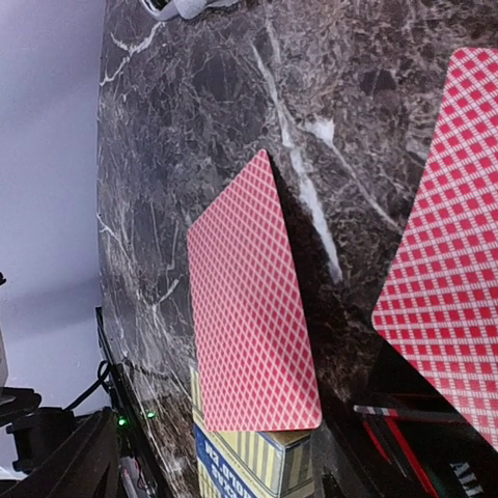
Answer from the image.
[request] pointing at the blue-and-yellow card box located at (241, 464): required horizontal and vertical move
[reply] Adjust 0.9 centimeters to the right and 3.4 centimeters down.
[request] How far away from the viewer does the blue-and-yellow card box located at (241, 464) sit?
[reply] It's about 11.5 centimeters away.
